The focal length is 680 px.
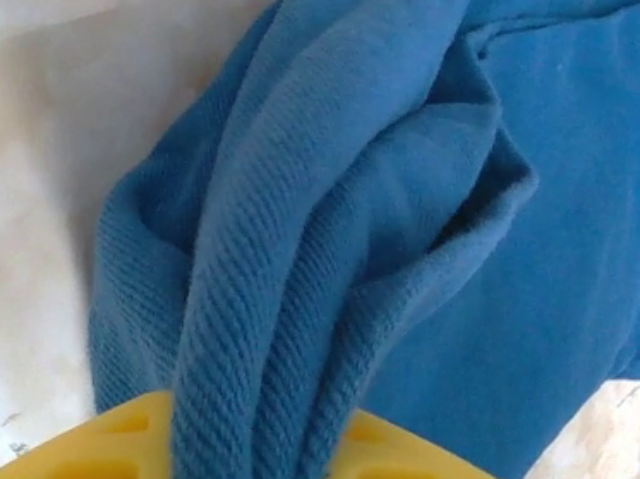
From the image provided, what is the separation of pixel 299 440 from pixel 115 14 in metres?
0.12

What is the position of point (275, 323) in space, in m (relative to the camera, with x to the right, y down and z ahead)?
(-0.005, 0.010, 0.079)

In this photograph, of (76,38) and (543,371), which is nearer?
(76,38)

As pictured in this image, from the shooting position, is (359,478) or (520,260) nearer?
(359,478)

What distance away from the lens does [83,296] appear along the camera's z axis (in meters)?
0.17

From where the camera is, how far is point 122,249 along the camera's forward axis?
13.9 cm

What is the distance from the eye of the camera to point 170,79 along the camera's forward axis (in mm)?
176

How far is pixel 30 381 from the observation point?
0.550 ft

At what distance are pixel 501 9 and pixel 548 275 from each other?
127 millimetres

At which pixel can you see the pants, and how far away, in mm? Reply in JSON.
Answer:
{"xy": [525, 117], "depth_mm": 284}

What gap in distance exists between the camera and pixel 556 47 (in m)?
0.28

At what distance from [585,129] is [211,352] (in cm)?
28.3

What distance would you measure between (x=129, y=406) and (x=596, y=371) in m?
0.34

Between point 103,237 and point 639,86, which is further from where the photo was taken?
point 639,86

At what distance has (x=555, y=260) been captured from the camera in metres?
0.32

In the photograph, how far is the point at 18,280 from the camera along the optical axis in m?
0.16

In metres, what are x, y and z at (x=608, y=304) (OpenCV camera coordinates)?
(0.146, 0.033, 0.366)

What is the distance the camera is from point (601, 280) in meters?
0.35
